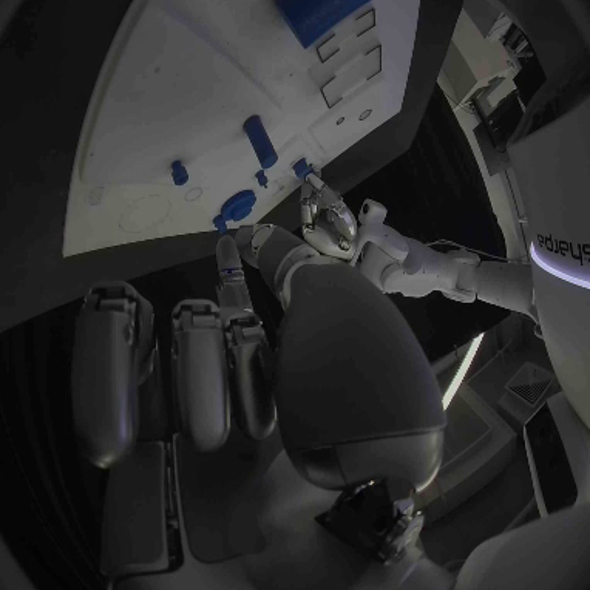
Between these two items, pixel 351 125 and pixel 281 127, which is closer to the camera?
pixel 281 127

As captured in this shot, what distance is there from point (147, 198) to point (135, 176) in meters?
0.06

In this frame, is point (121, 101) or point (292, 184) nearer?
point (121, 101)

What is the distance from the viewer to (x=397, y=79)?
21.9 centimetres

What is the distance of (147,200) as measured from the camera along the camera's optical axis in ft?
0.56

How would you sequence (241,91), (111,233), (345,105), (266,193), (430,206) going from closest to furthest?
1. (241,91)
2. (111,233)
3. (345,105)
4. (266,193)
5. (430,206)

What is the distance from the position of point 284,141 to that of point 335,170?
0.28 metres

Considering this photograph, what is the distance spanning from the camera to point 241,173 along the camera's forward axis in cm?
25.1

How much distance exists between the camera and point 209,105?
11.6 centimetres

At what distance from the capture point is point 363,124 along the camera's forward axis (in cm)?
31.0

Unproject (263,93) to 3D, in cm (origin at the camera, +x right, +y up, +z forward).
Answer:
(-2.3, 13.1, 13.6)

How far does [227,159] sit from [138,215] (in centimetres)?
11.2

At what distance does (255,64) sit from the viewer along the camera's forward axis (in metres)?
0.12

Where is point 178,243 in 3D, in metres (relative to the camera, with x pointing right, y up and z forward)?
(-0.199, 0.071, 0.315)

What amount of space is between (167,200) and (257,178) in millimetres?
141

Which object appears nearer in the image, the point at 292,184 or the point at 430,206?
the point at 292,184

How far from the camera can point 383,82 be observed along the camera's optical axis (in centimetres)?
21.2

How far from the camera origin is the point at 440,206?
1668mm

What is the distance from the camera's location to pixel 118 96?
0.07m

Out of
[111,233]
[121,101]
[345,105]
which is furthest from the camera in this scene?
[345,105]

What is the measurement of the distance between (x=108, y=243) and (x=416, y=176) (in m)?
2.29

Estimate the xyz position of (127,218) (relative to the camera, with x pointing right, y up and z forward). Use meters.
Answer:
(-0.178, 0.065, 0.170)

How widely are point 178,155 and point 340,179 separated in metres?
0.53
